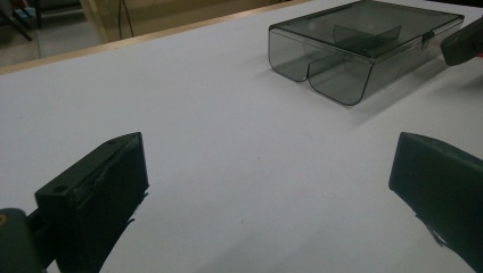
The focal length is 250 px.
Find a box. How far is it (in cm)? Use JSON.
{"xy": [366, 61], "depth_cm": 19.5}
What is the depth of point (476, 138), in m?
0.192
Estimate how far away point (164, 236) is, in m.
0.137
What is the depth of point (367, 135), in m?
0.197
